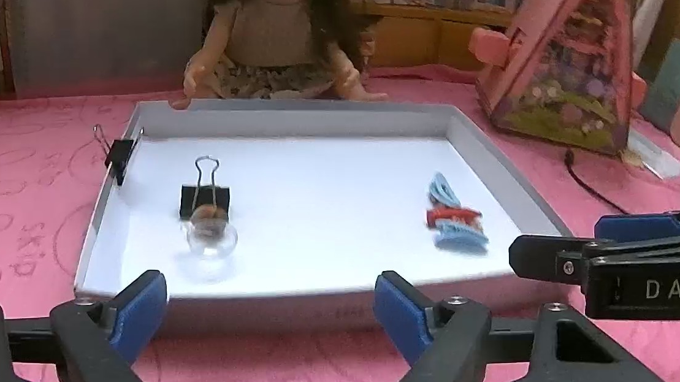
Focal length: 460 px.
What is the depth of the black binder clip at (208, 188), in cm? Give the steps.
Real size ≈ 3.2 cm
Opposite edges: (182, 188), (228, 188)
Size in pixels = 228 - 182 = 46 px
Depth = focal length · real size / size in pixels = 460 · 3.2 / 46 = 32.0 cm
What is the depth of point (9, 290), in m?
0.237
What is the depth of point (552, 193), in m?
0.362
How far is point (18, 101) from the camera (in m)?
0.465
